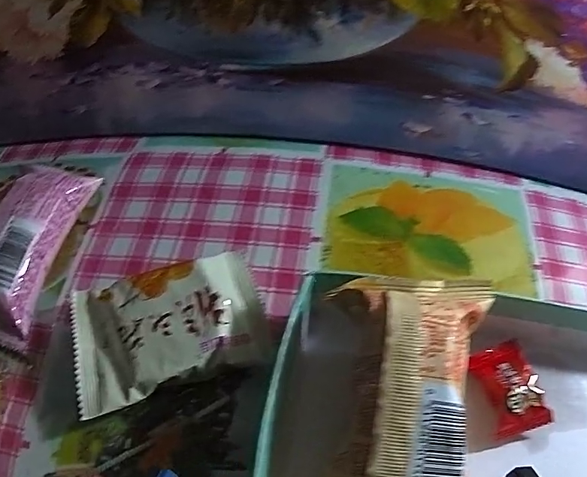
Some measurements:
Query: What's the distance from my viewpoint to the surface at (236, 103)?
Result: I'd say 0.273 m.
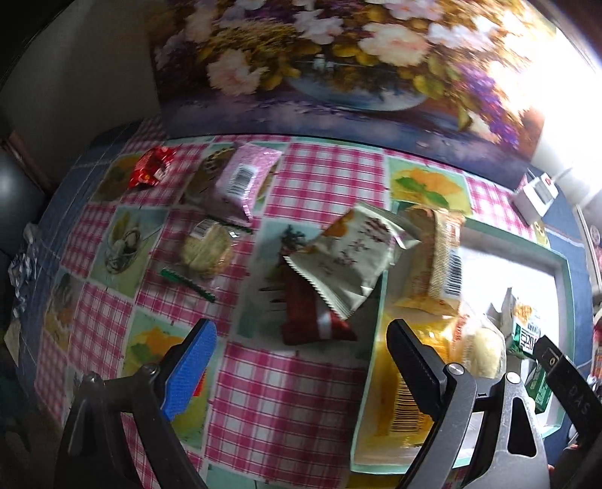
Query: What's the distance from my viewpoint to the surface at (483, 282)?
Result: I'd say 0.183 m.
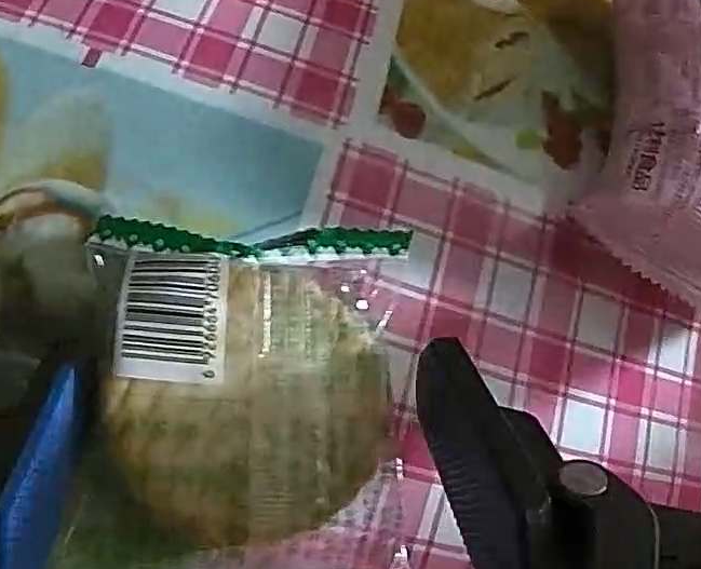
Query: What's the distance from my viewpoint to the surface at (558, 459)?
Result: I'd say 0.086 m.
